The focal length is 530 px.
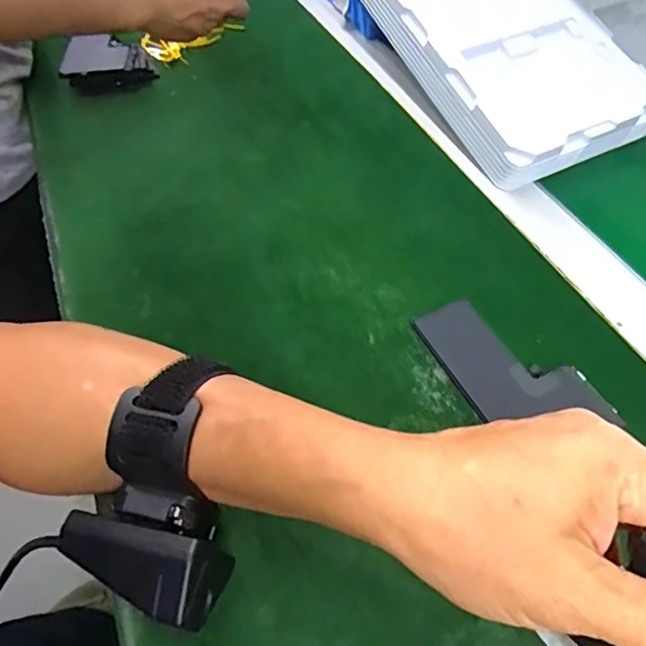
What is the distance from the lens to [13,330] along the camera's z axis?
26.1 cm

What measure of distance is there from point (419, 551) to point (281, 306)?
0.19 metres

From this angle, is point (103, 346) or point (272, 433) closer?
point (272, 433)

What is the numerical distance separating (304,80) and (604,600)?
46.4 cm

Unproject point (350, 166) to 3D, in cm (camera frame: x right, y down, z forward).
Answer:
(2.2, -12.6, 41.6)

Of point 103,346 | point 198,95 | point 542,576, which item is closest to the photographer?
point 542,576

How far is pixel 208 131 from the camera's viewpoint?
441 mm

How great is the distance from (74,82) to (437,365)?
0.40 meters

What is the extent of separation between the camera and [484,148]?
373mm

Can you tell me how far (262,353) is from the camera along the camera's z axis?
1.053ft

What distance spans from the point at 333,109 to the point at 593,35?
224 millimetres

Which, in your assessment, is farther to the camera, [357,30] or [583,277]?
[357,30]

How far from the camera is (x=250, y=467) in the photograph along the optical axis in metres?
0.20

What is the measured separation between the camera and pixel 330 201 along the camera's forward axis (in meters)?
0.39

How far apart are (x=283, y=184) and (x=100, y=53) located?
0.23 m

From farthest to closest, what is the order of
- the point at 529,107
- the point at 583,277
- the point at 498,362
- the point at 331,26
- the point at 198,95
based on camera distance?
the point at 331,26 > the point at 198,95 > the point at 529,107 > the point at 583,277 > the point at 498,362

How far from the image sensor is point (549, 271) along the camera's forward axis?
0.34 m

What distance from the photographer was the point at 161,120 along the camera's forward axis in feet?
1.47

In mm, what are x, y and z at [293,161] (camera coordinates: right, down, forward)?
(-23, -131, 420)

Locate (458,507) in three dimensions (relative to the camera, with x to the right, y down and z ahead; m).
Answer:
(0.042, 0.056, 0.171)

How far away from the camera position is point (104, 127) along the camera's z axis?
0.45m

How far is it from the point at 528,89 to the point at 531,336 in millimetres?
206

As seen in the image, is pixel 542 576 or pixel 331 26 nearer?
pixel 542 576
